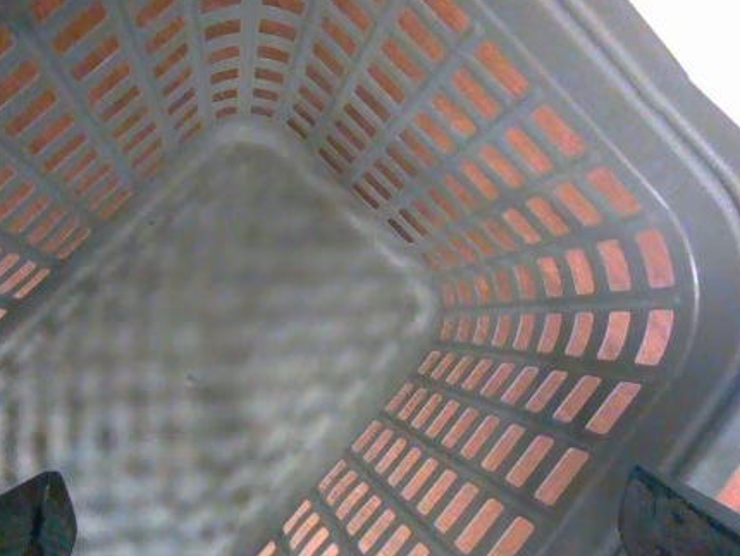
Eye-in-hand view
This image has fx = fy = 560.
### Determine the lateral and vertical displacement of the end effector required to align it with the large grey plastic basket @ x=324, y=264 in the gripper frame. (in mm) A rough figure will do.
21 mm left / 86 mm down

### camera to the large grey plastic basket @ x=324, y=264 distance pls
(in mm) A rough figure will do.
418 mm

